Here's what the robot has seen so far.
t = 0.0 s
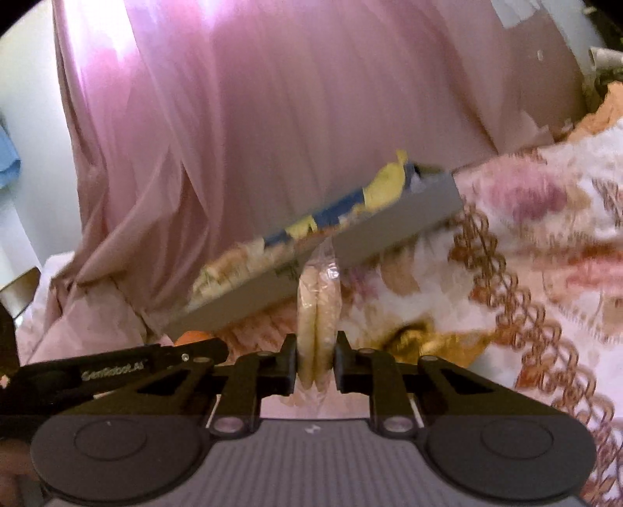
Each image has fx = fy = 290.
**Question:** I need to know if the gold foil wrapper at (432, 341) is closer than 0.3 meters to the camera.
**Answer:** yes

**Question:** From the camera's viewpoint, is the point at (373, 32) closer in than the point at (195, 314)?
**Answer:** no

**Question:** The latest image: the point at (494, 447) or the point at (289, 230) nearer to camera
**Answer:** the point at (494, 447)

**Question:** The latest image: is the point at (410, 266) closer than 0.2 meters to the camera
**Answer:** no

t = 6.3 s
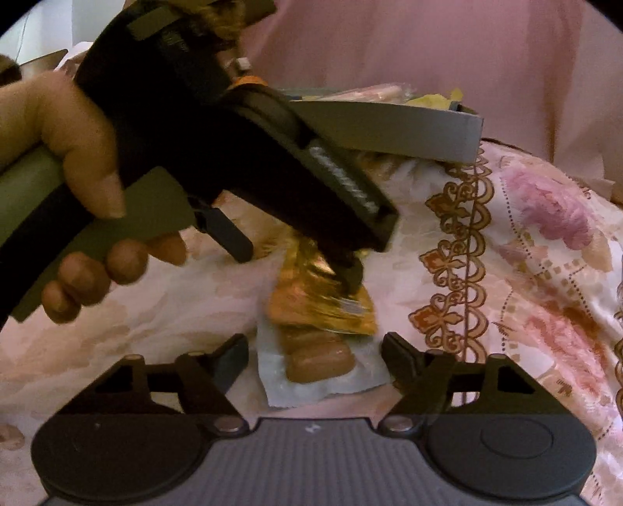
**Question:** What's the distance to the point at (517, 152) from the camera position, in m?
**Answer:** approximately 0.218 meters

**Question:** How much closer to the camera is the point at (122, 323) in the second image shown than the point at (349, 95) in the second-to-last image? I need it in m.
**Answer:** 0.274 meters

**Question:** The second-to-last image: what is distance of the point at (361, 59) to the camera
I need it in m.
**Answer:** approximately 0.426 meters

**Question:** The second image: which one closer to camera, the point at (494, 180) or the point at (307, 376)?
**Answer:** the point at (307, 376)

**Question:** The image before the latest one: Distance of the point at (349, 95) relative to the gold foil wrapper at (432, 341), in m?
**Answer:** approximately 0.453 meters

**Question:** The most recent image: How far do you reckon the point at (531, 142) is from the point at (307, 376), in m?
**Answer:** approximately 0.546 meters

